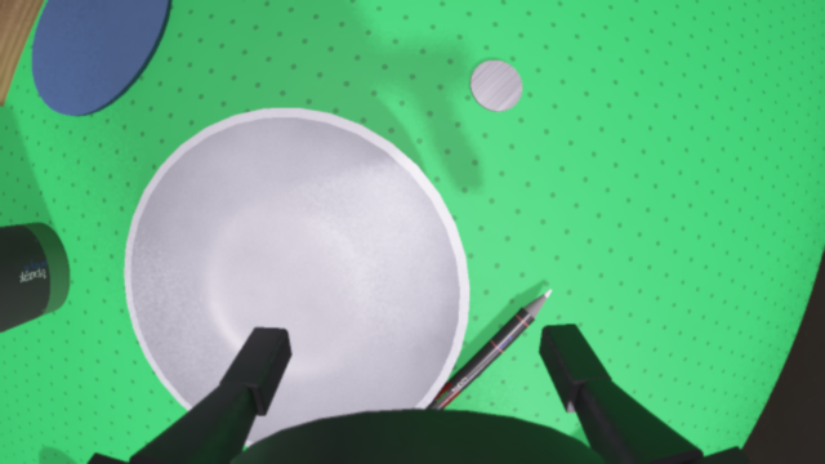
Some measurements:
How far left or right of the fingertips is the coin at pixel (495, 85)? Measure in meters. right by 0.031
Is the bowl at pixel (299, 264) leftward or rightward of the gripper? left
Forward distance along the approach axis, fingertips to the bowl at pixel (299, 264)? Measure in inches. 1.8
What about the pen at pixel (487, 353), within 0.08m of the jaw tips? yep
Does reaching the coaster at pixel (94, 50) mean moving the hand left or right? left
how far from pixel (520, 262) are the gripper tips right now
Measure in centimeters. 6.8
